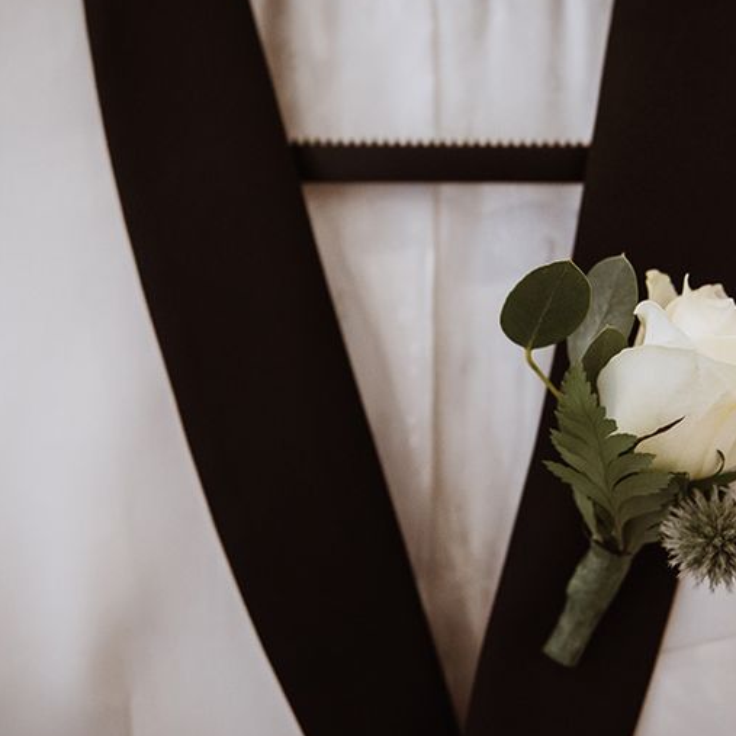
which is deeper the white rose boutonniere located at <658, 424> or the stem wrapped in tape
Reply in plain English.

Of the white rose boutonniere located at <658, 424> and the stem wrapped in tape, the more distant from the viewpoint is the stem wrapped in tape.

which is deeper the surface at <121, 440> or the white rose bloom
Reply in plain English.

Of the surface at <121, 440> and the white rose bloom, the more distant from the viewpoint is the surface at <121, 440>.

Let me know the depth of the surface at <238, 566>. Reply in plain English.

The estimated depth of the surface at <238, 566> from the camera is 0.466 m.

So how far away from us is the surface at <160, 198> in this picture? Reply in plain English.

The estimated depth of the surface at <160, 198> from the camera is 0.477 m.

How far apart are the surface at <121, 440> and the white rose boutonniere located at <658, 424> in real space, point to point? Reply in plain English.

Going straight from the surface at <121, 440> to the white rose boutonniere located at <658, 424> covers 0.210 m.

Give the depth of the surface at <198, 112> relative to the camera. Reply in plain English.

The distance from the camera to the surface at <198, 112> comes out to 0.481 m.

